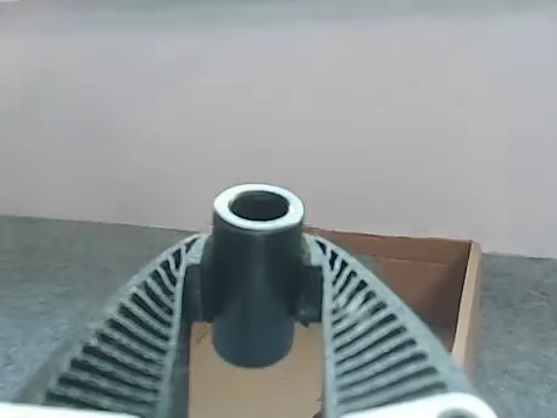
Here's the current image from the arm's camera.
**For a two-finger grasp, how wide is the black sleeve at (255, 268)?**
It's about 0.9 inches across.

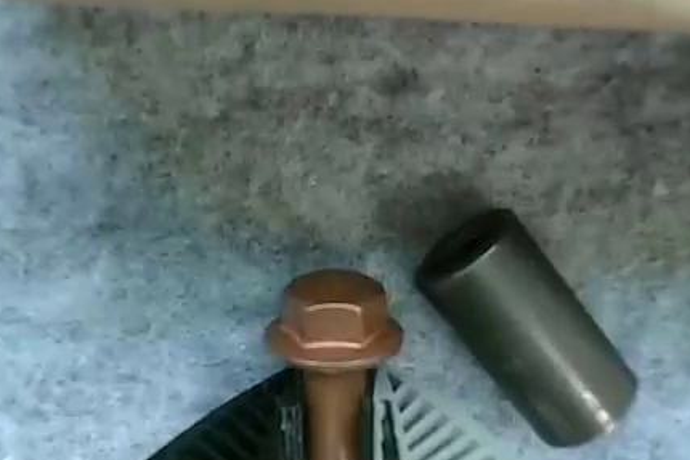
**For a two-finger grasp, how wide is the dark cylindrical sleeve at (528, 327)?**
It's about 0.6 inches across.

